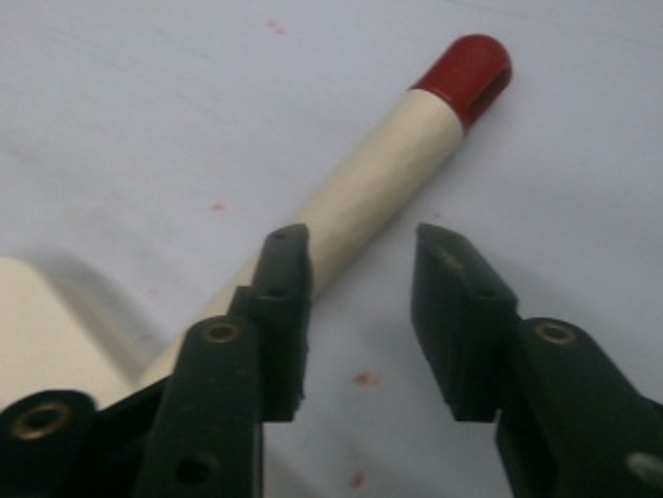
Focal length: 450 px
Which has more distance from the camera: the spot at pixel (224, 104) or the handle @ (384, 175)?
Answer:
The spot at pixel (224, 104) is farther.
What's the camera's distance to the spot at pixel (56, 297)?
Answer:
About 14.8 cm.
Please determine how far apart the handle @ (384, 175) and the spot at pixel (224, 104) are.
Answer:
~7.6 cm
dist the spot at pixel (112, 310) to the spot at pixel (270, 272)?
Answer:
About 8.5 cm apart.
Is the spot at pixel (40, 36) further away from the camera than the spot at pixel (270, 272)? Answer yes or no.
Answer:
Yes.
